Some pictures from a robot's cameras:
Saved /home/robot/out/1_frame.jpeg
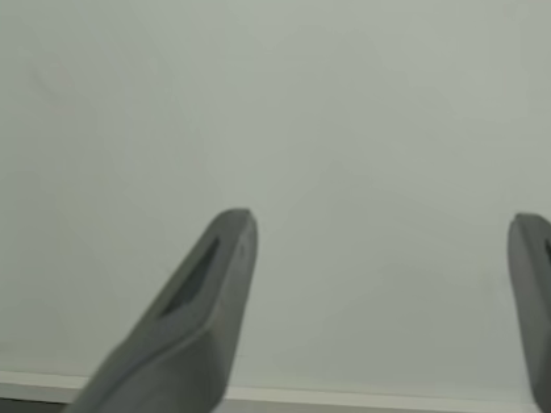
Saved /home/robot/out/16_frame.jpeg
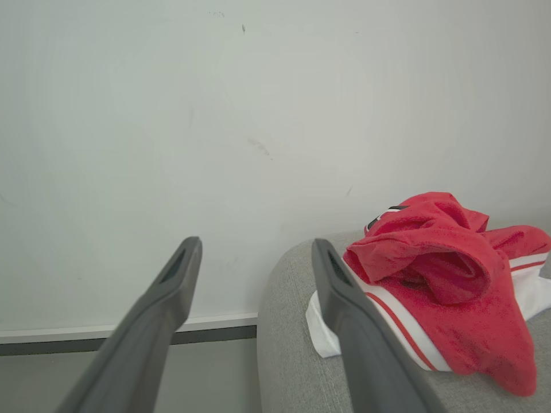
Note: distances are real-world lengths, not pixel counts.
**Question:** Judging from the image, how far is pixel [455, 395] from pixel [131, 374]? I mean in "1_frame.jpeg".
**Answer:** 55.7 cm

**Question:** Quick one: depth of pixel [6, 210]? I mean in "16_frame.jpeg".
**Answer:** 43.4 cm

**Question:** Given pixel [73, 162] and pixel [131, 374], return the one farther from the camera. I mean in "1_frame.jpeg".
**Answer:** pixel [73, 162]

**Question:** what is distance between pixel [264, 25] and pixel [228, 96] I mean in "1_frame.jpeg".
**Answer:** 6.3 cm

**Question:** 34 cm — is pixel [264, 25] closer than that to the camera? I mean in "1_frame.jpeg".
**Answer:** no

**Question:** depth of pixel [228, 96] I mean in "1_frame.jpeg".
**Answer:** 49.3 cm

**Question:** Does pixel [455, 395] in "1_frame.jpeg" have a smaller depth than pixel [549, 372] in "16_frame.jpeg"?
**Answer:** no

